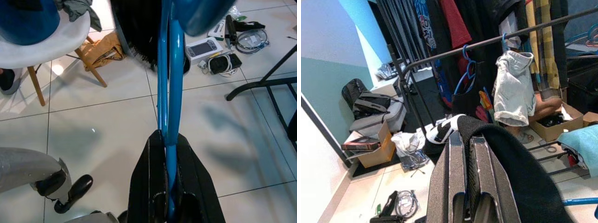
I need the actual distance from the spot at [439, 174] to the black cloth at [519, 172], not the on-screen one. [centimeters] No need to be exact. 5 centimetres
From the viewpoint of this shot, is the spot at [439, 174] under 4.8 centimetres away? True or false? False
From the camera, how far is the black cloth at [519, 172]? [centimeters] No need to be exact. 10 centimetres
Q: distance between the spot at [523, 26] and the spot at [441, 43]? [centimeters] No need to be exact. 38 centimetres
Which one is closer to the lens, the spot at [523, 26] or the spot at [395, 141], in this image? The spot at [523, 26]
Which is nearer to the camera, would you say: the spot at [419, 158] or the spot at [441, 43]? The spot at [441, 43]
